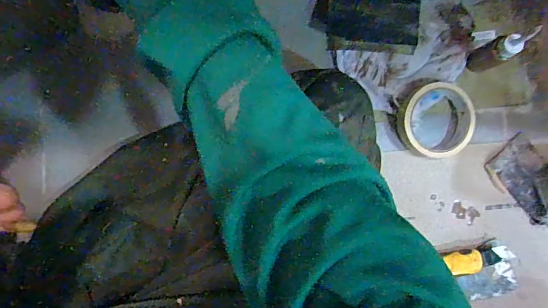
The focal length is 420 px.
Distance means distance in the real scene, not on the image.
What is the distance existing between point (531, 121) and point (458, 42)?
144 mm

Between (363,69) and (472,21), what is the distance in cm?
16.0

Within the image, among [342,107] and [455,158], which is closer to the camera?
[342,107]

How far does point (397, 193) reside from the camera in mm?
573

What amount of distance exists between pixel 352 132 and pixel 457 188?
232 mm

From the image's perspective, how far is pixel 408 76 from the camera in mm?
547

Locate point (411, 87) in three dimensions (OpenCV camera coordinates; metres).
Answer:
(0.179, -0.086, 0.545)

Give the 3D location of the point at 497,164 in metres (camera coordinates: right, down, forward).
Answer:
(0.304, 0.014, 0.568)

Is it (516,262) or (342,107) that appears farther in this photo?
(516,262)

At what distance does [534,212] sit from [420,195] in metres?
0.157

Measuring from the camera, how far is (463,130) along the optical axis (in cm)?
54.0

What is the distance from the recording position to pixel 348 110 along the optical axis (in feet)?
1.403

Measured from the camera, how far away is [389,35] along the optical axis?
1.759 feet

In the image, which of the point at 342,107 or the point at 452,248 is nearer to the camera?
the point at 342,107

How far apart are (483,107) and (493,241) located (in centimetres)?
18.2

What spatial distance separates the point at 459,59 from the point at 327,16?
0.182 metres

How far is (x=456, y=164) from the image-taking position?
564 millimetres

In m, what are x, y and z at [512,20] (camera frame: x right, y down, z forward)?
(0.317, -0.178, 0.558)

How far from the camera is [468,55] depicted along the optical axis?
0.549 meters

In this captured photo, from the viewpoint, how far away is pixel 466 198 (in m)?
0.571

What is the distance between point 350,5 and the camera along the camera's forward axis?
1.793 ft
